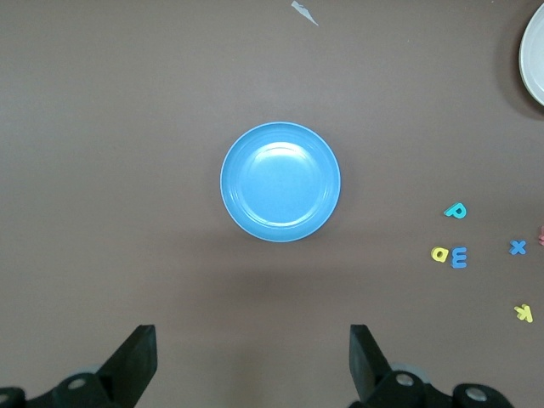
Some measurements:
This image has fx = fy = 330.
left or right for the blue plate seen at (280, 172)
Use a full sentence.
To bring the tool in line with the blue plate seen at (280, 172), nudge it right.
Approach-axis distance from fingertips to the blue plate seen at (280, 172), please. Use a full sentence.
Looking down the gripper's axis, the fingertips are behind the blue plate seen at (280, 172) by 40.1 cm.
